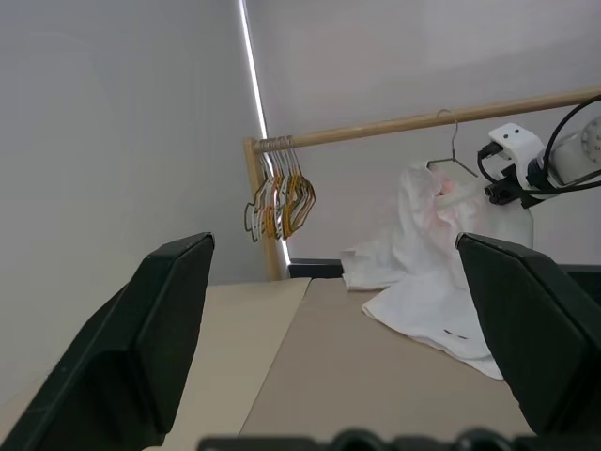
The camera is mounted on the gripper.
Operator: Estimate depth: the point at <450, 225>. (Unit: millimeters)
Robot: The depth is 639 millimeters.
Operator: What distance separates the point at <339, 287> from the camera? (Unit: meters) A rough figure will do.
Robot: 0.76 meters or so.
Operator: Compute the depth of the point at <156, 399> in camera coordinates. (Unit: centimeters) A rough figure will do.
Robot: It's roughly 7 centimeters from the lens.
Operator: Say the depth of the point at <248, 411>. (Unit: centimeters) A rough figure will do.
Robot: Its depth is about 45 centimeters.
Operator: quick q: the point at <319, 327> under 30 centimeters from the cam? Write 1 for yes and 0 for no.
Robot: 0
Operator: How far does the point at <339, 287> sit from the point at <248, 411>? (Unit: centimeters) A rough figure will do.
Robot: 35 centimeters
